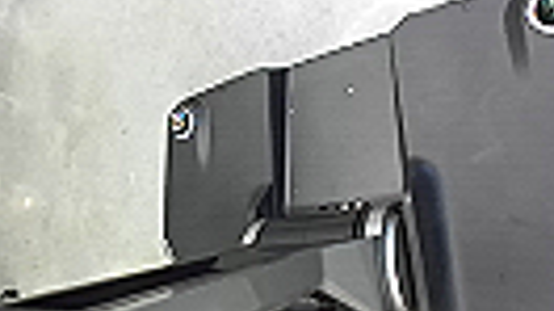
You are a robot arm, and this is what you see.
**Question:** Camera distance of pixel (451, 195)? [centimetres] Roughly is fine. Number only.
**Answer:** 39

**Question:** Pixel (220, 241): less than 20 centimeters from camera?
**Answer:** Nope.

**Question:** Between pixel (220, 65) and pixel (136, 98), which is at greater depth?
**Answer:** pixel (136, 98)

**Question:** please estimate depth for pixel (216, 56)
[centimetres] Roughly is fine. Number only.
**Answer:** 92

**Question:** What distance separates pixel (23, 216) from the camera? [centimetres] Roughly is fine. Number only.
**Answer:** 155

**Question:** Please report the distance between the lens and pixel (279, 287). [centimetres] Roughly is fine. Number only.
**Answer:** 25

